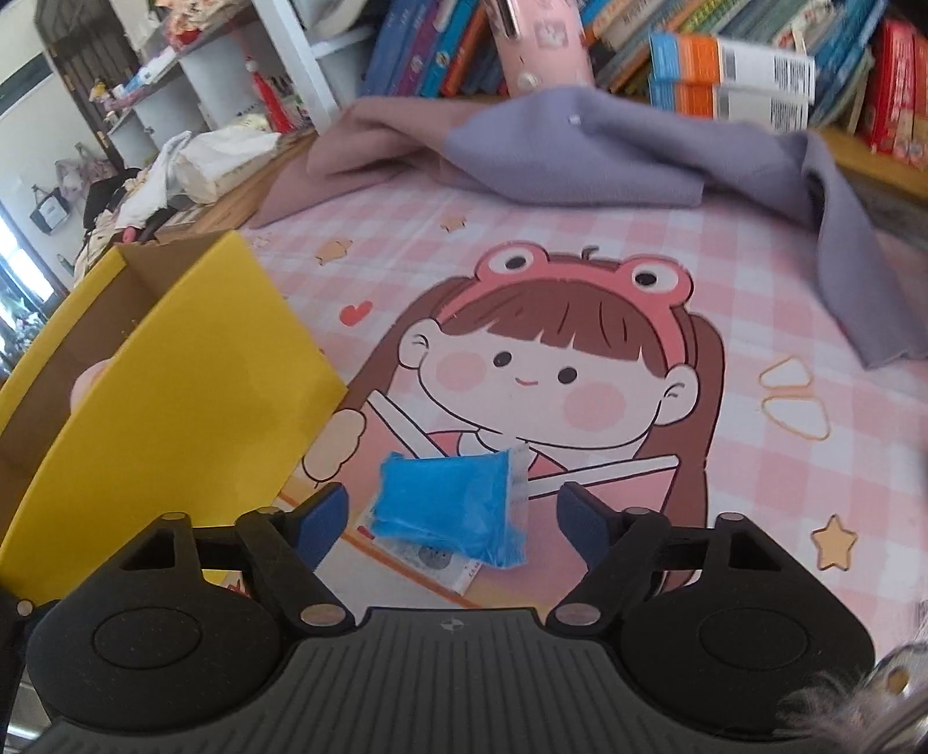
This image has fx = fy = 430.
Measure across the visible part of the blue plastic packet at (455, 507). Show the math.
Actual size ~ 6.2 cm
Endpoints: (372, 509), (526, 507)
Size in the image = sqrt((526 - 372)**2 + (509 - 507)**2) = 154 px
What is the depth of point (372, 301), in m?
0.29
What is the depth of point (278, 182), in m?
0.42
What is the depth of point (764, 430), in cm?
16.0
